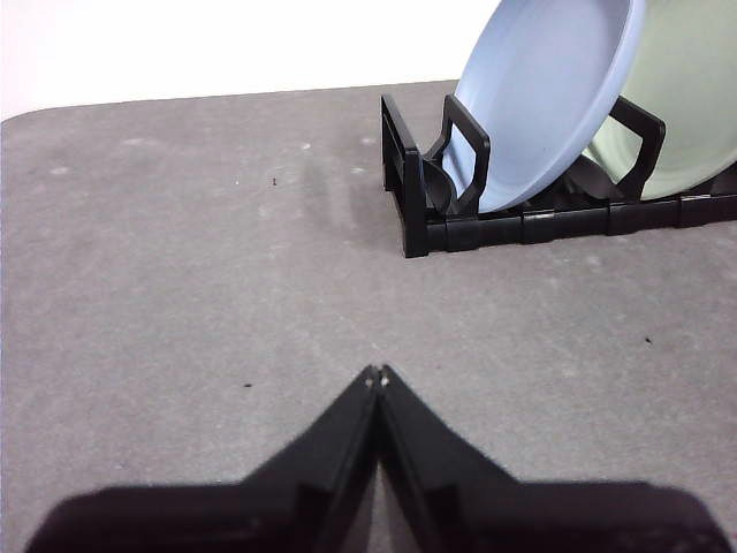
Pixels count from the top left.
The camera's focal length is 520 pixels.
I'm checking: the spot at 623,119 further than 270 mm from the camera?
Yep.
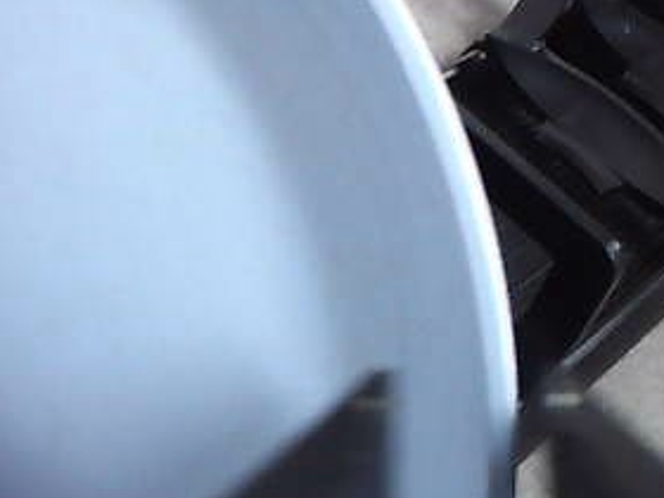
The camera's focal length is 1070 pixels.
I'm checking: the blue plate @ 48,188 further than 80 mm from the camera?
Yep.
